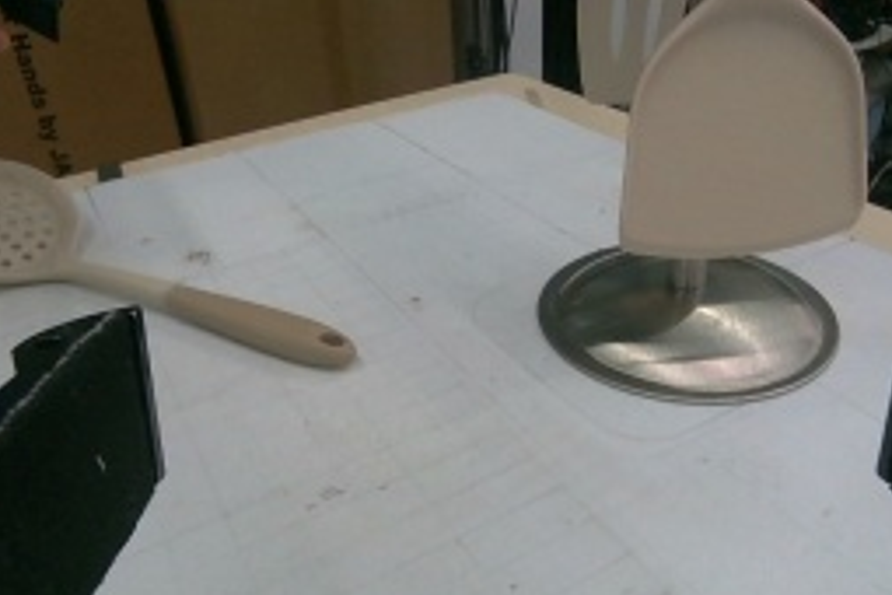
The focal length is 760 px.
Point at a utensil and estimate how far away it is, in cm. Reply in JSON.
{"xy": [743, 176], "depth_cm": 29.6}
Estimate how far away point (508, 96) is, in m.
0.731
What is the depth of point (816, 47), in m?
0.278
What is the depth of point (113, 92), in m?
1.841
